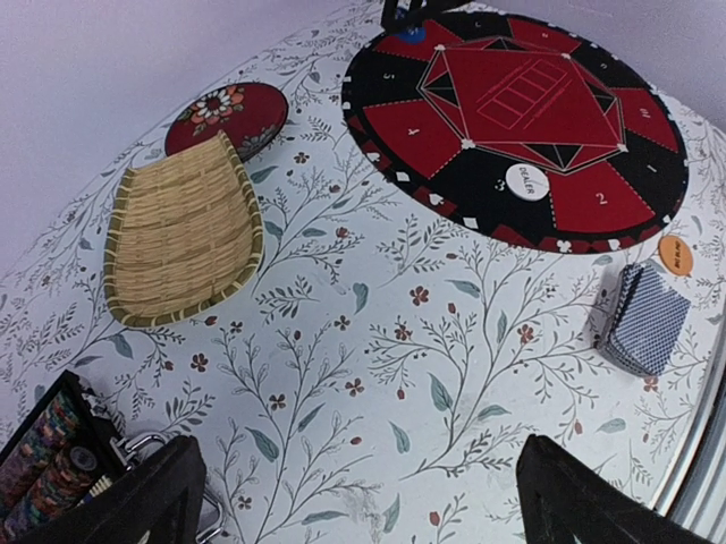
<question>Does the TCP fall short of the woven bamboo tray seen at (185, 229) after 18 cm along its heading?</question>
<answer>Yes</answer>
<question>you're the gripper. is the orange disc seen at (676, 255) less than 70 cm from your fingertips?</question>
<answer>Yes</answer>
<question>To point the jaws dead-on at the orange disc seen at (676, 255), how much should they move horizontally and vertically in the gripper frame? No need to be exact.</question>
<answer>Right: 33 cm, down: 4 cm</answer>
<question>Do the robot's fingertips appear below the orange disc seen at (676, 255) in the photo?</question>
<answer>Yes</answer>
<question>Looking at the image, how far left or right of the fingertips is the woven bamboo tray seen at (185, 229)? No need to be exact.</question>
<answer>Left: 18 cm</answer>
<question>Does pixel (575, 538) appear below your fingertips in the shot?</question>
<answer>Yes</answer>
